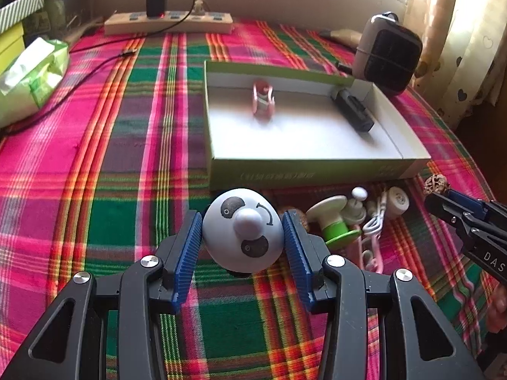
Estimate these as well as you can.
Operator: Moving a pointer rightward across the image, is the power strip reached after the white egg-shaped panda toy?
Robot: no
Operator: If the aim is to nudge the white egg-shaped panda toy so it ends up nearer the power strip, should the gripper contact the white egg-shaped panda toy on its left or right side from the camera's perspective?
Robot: right
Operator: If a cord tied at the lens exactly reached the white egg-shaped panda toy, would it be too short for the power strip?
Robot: yes
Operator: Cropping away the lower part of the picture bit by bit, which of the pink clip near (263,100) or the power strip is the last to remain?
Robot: the power strip
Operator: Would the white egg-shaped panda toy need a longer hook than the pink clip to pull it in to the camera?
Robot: no
